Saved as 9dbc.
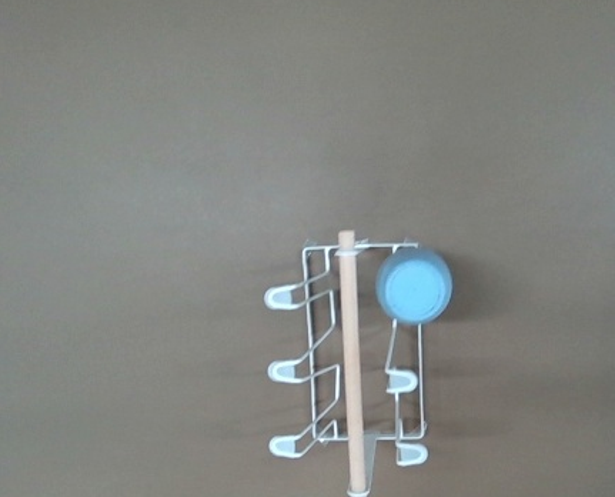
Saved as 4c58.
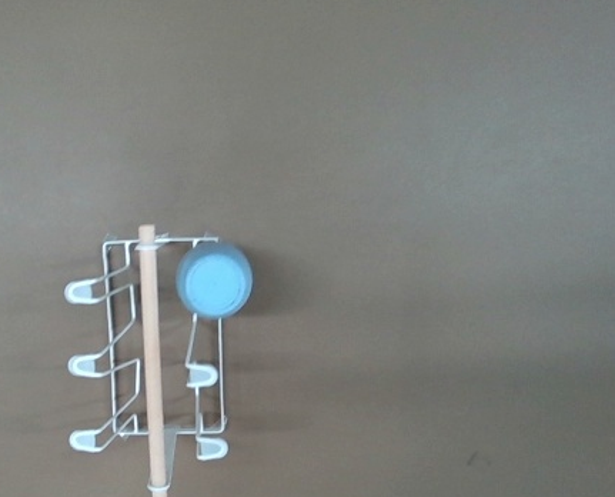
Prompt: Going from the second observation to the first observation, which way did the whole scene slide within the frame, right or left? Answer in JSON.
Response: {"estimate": "right"}

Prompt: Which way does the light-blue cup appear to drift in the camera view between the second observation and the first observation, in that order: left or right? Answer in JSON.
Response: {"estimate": "right"}

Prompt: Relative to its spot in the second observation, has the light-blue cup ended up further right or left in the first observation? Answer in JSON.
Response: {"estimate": "right"}

